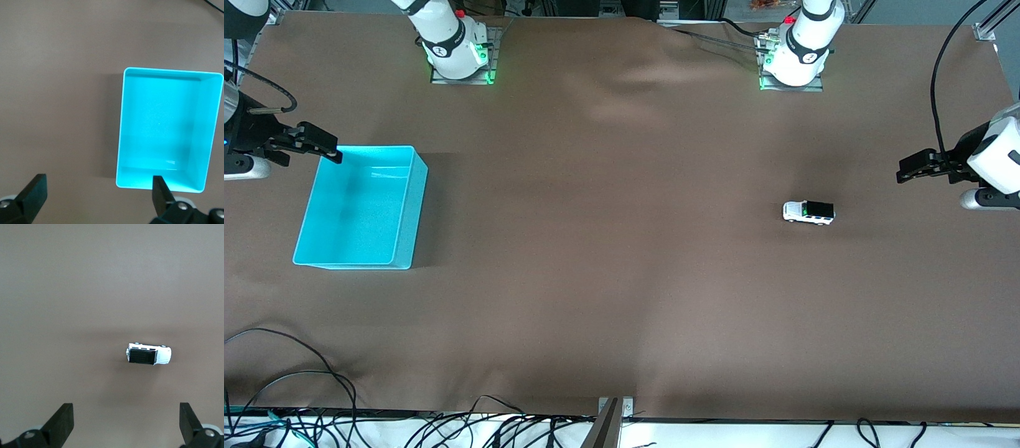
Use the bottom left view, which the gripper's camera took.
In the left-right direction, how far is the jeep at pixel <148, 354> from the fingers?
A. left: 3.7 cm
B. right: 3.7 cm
B
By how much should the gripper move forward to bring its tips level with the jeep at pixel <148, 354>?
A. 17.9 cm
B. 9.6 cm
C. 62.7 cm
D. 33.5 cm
D
